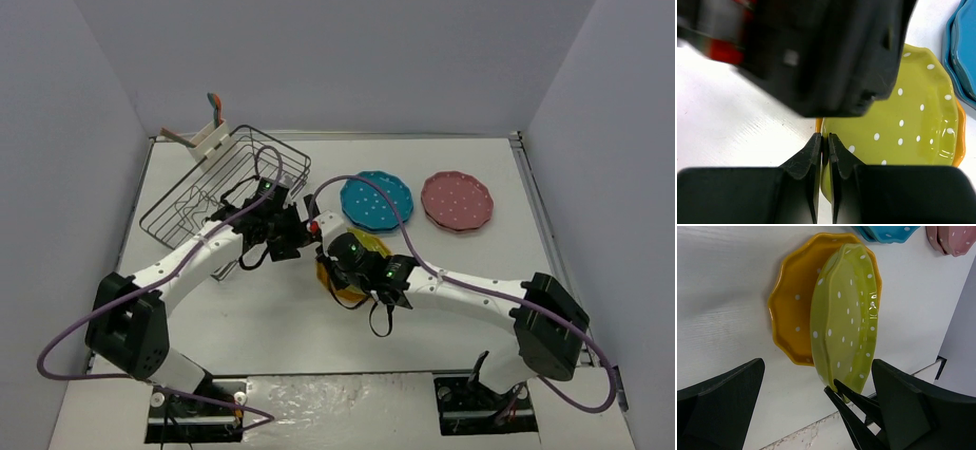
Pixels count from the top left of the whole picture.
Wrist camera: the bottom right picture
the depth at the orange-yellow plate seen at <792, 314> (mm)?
247 millimeters
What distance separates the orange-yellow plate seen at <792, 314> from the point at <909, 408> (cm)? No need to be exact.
19 centimeters
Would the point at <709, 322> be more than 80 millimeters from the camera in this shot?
yes
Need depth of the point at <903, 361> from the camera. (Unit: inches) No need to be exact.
20 inches
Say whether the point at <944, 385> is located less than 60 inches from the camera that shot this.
yes
